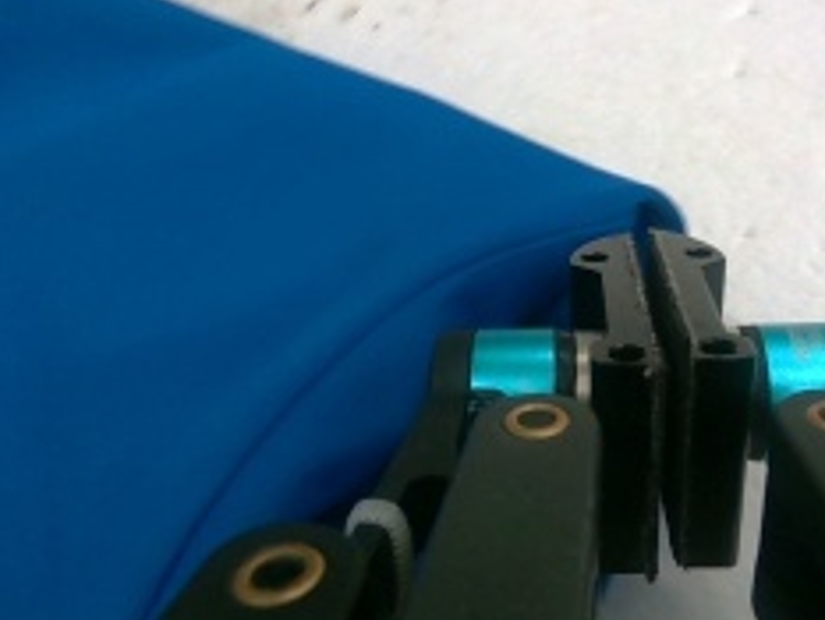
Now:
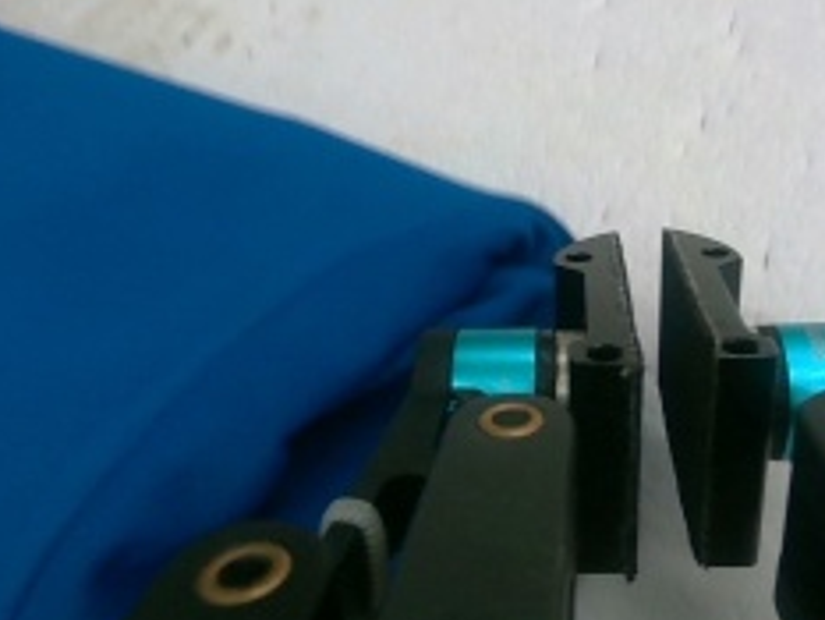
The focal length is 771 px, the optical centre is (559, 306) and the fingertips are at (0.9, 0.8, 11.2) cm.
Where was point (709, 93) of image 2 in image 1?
out of view
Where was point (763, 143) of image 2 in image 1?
out of view
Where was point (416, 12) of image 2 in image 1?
[550, 1]
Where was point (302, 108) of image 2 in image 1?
[430, 86]
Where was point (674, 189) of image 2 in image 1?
[824, 214]
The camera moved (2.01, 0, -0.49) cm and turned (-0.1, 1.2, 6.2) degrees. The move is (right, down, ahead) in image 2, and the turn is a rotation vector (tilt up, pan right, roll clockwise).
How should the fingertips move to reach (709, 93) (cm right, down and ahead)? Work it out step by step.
Same point in image 1: out of view, so can't triangulate
Depth by eye: about 14.9 cm
Right of the camera = (x - centre x) * depth / focal length = (709 - 559) * 14.9 / 771 = 2.9 cm
Down from the camera = (y - centre y) * depth / focal length = (93 - 306) * 14.9 / 771 = -4.1 cm
Offset = (right, down, depth) - fingertips = (2.9, -4.1, 14.9) - (0.9, 0.8, 11.2) = (2.0, -4.9, 3.7) cm
Between the fingers? no
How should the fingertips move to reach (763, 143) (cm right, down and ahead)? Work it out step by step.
Same point in image 1: out of view, so can't triangulate
Depth by eye: about 14.1 cm
Right of the camera = (x - centre x) * depth / focal length = (763 - 559) * 14.1 / 771 = 3.7 cm
Down from the camera = (y - centre y) * depth / focal length = (143 - 306) * 14.1 / 771 = -3.0 cm
Offset = (right, down, depth) - fingertips = (3.7, -3.0, 14.1) - (0.9, 0.8, 11.2) = (2.8, -3.8, 2.9) cm
Between the fingers? no
